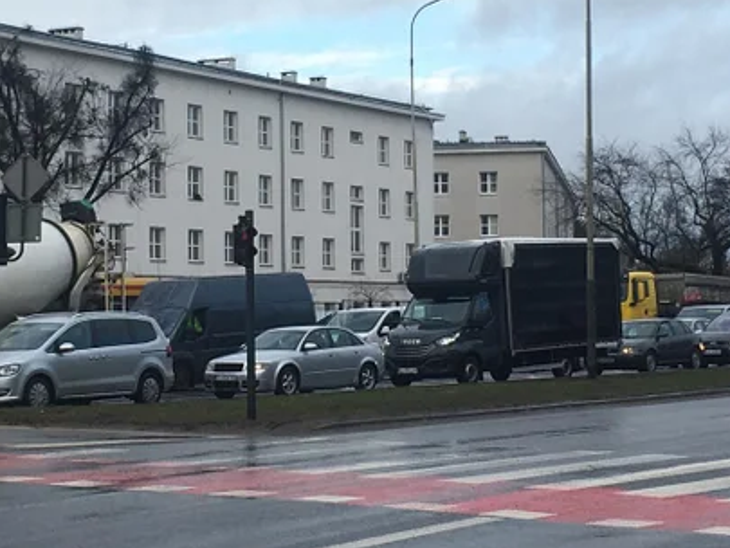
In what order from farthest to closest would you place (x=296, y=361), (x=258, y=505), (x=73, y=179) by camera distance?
(x=73, y=179)
(x=296, y=361)
(x=258, y=505)

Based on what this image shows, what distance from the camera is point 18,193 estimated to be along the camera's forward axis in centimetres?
2396

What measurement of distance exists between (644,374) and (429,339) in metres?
5.67

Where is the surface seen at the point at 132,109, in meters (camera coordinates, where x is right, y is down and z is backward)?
(-8.14, -5.77, -60.64)

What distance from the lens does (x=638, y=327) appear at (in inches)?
1856

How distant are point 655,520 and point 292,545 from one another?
3202mm

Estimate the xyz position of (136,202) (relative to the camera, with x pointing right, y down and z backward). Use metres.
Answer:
(-8.89, -2.76, -67.41)

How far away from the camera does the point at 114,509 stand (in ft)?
48.0

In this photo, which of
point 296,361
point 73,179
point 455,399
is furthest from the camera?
point 73,179

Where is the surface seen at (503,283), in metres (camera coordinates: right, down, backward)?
(3.00, 0.21, -37.89)

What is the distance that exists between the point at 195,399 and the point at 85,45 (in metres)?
45.3

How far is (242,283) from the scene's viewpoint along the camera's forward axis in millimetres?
37455

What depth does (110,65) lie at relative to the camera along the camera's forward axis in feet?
257

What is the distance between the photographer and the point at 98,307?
122 ft

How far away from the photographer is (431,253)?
38446 millimetres

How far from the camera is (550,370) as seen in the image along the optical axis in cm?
4565

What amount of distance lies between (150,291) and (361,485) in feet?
75.5

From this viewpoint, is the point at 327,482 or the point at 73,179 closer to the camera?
the point at 327,482

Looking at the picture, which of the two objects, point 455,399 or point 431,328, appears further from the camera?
point 431,328

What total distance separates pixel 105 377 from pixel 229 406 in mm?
4000

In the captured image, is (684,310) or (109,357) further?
(684,310)

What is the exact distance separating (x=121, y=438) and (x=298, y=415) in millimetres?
3394

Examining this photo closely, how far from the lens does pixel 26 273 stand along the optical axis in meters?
34.7
